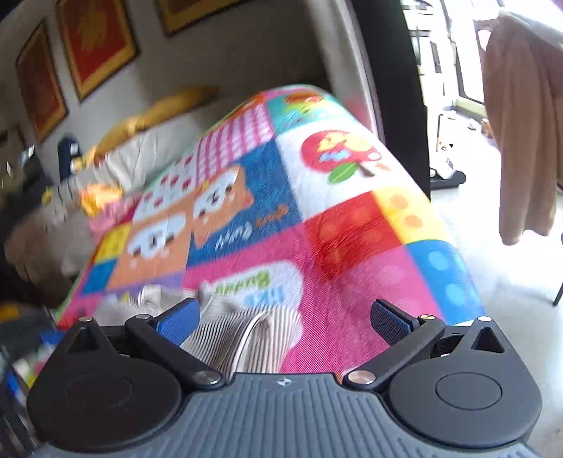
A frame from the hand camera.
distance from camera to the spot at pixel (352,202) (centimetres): 31.3
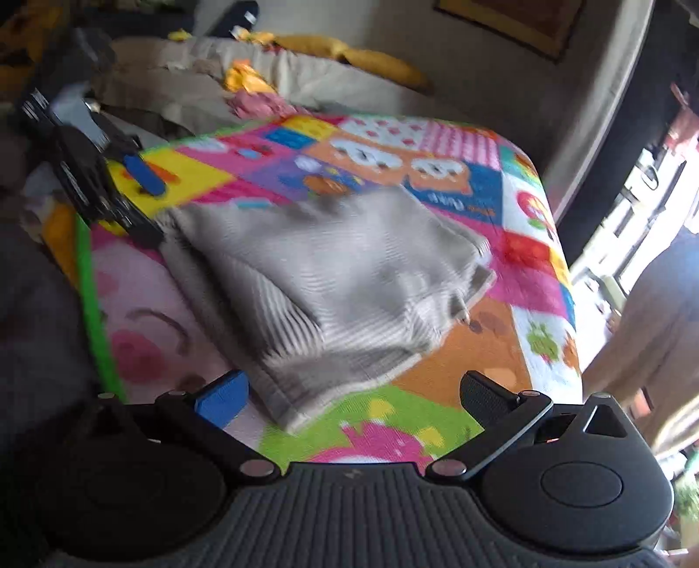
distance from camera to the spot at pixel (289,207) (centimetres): 30.9
